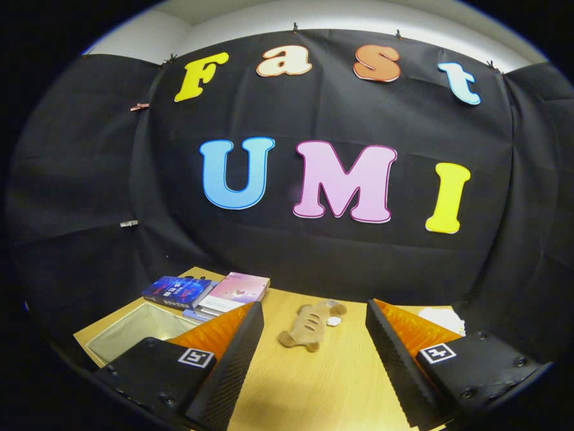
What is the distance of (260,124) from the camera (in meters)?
0.777

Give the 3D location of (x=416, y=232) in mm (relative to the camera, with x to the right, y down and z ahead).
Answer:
(481, 73, 692)

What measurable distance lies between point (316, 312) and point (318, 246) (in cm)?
30.8

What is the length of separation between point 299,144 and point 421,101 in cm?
52.7

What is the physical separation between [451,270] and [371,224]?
17.23 inches

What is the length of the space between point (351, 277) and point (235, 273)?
1.493 ft

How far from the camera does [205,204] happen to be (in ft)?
3.057

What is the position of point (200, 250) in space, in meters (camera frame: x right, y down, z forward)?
(-0.452, 0.204, 1.030)

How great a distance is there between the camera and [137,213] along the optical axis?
1.041 meters

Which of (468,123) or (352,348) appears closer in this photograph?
(352,348)

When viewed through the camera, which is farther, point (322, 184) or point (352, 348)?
point (322, 184)

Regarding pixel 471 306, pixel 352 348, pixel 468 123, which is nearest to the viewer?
pixel 352 348

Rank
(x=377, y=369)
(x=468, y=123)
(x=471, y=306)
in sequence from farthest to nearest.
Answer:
1. (x=471, y=306)
2. (x=468, y=123)
3. (x=377, y=369)

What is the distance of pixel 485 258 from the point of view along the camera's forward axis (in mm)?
610

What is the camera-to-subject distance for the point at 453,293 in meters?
0.679

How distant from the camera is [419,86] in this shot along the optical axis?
1.861 feet

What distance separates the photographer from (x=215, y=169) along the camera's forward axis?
2.861 ft

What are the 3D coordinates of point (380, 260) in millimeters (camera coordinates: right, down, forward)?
(358, 201, 750)

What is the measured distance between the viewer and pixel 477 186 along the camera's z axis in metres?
0.583

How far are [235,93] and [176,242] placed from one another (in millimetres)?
897

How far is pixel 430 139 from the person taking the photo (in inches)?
24.03

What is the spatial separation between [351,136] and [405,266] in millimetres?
609

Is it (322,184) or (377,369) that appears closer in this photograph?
(377,369)
